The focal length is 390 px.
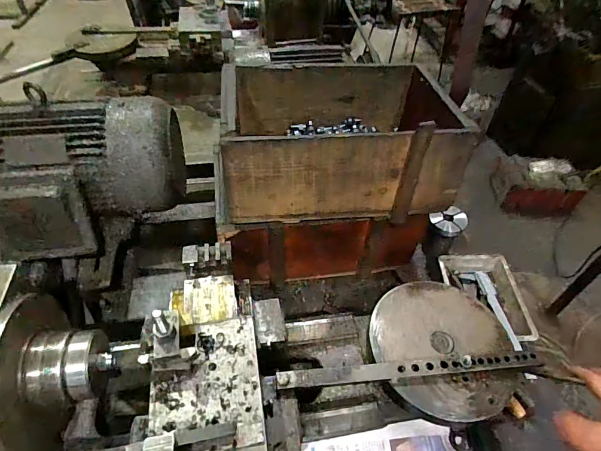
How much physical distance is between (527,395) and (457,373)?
0.706ft

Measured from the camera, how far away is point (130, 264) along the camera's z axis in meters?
0.759

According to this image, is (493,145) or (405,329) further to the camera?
(493,145)

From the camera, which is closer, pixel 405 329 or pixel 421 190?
pixel 405 329

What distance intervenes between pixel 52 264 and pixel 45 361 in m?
0.345

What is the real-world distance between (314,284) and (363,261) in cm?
10.0

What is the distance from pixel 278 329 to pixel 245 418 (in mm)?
143

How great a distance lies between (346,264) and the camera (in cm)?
70.9

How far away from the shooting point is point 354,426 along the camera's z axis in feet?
1.506

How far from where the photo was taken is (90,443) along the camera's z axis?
0.433 metres

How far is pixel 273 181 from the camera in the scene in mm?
543

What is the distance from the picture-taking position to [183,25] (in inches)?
42.99

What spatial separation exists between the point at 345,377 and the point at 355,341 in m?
0.090

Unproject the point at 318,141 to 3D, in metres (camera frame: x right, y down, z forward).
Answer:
(0.024, -0.110, 0.508)

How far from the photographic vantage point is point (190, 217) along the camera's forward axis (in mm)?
876

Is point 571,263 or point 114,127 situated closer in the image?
point 114,127

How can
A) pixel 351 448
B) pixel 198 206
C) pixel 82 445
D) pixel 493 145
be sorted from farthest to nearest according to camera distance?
pixel 493 145, pixel 198 206, pixel 351 448, pixel 82 445

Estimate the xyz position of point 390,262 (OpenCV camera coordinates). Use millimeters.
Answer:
(172, 70, 736)

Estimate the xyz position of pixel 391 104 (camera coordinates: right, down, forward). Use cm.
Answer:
(17.2, -22.9, 73.1)

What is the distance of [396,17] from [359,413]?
193.2cm

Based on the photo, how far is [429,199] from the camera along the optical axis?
60.2 cm

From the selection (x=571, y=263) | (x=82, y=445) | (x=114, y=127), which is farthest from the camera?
(x=571, y=263)

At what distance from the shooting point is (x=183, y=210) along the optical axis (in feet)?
2.837
